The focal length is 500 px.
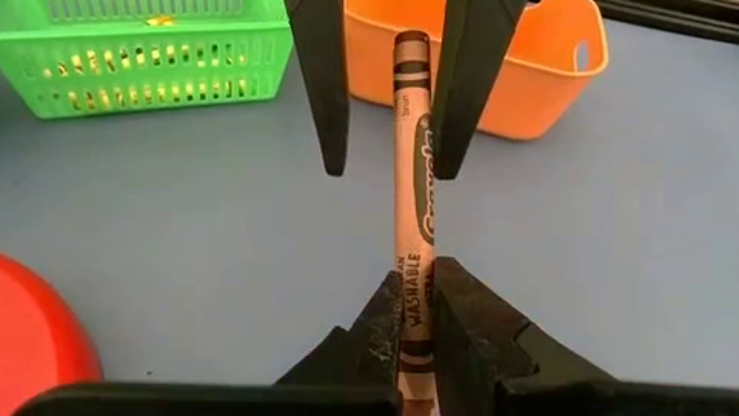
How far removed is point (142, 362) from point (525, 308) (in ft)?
0.528

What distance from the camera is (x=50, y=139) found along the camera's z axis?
9.38 inches

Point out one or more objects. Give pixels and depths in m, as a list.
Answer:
- brown crayon (413, 161): 0.106 m

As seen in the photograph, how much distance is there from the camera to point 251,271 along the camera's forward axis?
21.4 centimetres

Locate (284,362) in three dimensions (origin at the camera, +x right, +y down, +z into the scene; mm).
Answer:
(-33, 59, 191)

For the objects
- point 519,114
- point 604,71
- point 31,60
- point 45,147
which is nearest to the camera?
point 31,60

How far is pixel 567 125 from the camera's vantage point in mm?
319

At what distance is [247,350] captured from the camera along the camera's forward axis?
0.192 meters

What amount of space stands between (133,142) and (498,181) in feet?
0.634

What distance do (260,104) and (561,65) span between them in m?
0.190

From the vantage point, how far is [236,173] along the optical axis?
0.247m

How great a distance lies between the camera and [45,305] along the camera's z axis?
163 millimetres

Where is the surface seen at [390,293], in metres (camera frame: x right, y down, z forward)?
(0.004, 0.015, 0.088)

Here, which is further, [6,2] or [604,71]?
[604,71]

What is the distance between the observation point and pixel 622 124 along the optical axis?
33.0cm

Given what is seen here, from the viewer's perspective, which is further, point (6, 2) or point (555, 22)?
point (555, 22)

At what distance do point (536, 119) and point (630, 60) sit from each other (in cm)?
15.6

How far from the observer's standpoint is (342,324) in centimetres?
20.6
